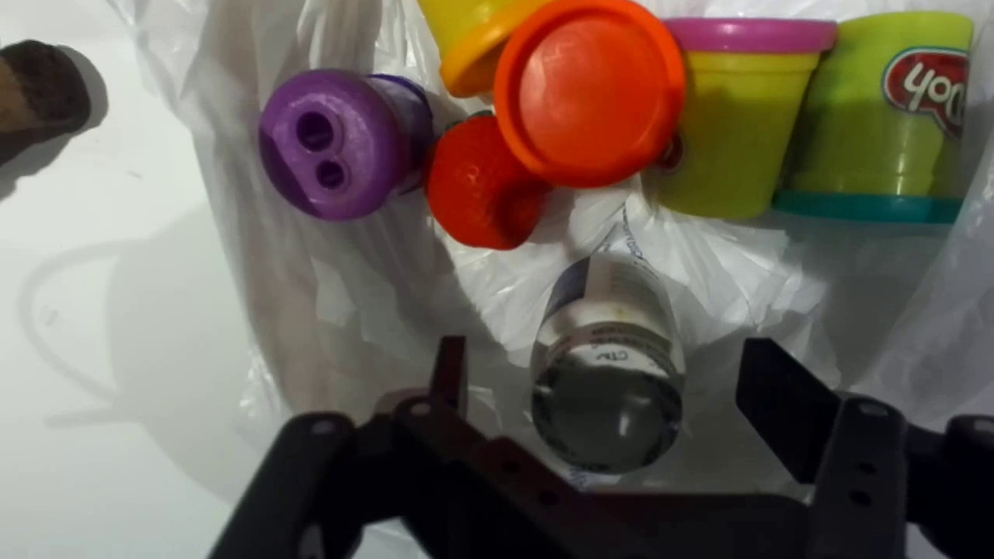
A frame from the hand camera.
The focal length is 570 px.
How wide must the gripper open to fit around the purple shaker?
A) 2.1 inches
B) 3.8 inches
C) 6.7 inches
-> A) 2.1 inches
Camera distance of the white bottle?
A) 5.8 inches
B) 3.6 inches
C) 2.2 inches
-> A) 5.8 inches
Range to the purple shaker?
A) 6.6 inches
B) 11.9 inches
C) 3.6 inches
-> A) 6.6 inches
